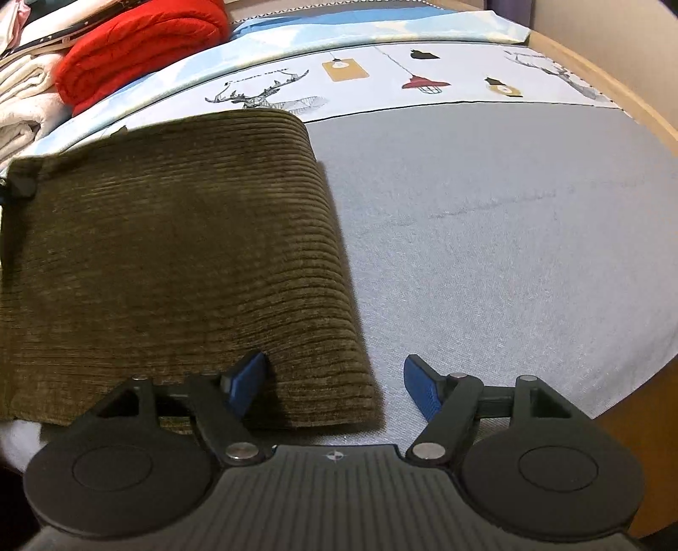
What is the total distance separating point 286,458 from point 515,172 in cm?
31.8

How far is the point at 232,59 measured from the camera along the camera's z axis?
0.574 meters

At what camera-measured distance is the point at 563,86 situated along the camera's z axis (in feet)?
1.292

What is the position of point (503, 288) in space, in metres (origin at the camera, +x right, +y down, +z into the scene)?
(0.119, 0.003, 0.200)

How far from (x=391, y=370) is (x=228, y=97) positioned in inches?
19.19

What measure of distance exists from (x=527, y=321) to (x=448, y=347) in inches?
2.46

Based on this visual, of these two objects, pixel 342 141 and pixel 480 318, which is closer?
pixel 480 318

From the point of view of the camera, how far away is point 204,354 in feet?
0.505

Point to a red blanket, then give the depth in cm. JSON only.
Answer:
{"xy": [140, 47], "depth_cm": 57.4}

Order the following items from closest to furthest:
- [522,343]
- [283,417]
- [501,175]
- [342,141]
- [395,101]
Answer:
[283,417], [522,343], [501,175], [342,141], [395,101]

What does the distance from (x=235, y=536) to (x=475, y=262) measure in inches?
8.68

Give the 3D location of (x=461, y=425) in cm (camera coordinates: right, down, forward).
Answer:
(3.1, 3.4, 6.6)

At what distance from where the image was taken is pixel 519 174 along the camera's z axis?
0.263m

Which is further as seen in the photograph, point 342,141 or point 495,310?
point 342,141

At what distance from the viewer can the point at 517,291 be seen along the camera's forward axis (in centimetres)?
19.7

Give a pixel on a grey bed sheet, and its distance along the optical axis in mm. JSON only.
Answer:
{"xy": [509, 233], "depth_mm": 225}

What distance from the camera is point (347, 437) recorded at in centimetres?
14.4

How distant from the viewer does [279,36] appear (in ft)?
2.073

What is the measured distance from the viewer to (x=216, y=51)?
62.8 cm
